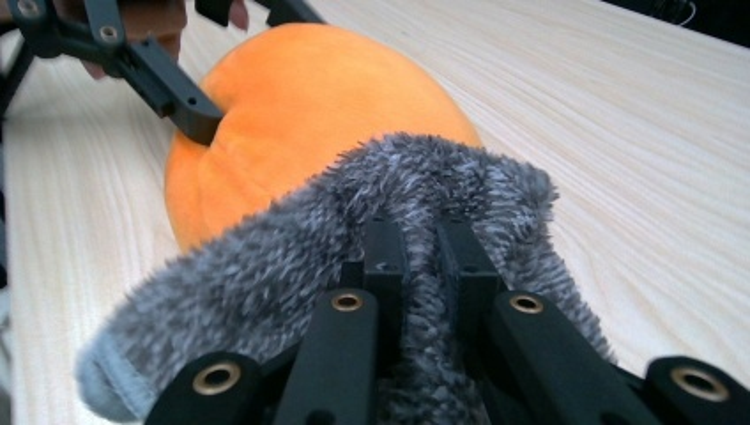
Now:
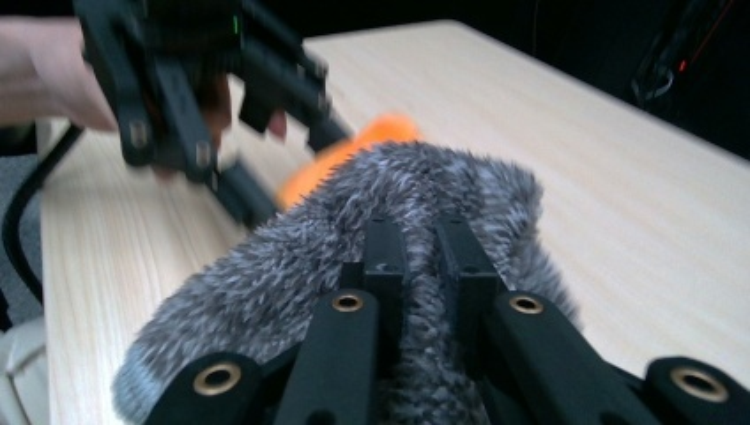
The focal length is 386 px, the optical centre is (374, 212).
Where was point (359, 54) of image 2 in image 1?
out of view
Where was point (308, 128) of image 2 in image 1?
[269, 9]
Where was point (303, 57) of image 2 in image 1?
out of view
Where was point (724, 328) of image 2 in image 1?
out of view
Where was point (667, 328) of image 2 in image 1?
[709, 233]
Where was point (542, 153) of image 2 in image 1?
[553, 67]
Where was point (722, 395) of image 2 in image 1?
on the gripper
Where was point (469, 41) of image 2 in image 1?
out of view
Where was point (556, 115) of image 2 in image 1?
[568, 29]
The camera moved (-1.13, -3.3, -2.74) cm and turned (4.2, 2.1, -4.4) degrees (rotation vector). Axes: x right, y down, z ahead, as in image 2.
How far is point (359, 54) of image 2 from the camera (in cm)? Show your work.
In image 1: out of view, so can't triangulate
Estimated depth ≈ 53.7 cm
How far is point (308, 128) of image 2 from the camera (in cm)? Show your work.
In image 1: (269, 9)
Lens distortion: small
Corrected for the turn = (269, 9) rotated by (-4.2, -2.1, 4.4) degrees = (272, 34)
Shift in y = 34 − 128 = -94 px
Pixels from centre = 34 − 212 = -178 px
Depth = (focal length × move down − pixels from centre × move ahead) / shift = (386 × (-3.3) − (-178) × (-2.74)) / (-94) = (-1273.8 − 487.72) / (-94) = -1761.52 / (-94) = 18.7 cm
